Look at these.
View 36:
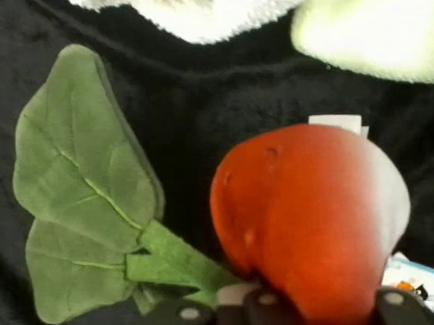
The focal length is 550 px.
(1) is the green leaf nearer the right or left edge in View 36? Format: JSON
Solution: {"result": "left"}
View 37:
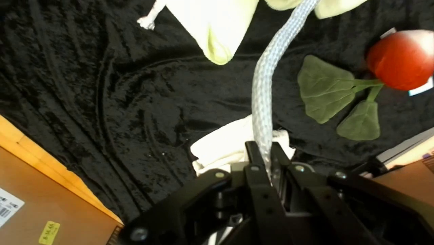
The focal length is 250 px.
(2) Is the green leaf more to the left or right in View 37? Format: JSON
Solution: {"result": "right"}
